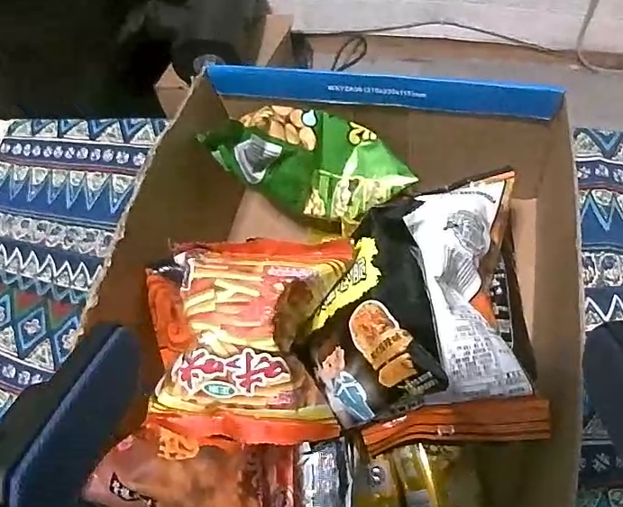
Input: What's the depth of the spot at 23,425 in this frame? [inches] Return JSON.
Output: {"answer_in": 3.0}
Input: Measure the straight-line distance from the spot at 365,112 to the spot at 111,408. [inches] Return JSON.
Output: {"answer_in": 10.7}
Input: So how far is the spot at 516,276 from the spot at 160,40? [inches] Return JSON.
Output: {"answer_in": 27.6}
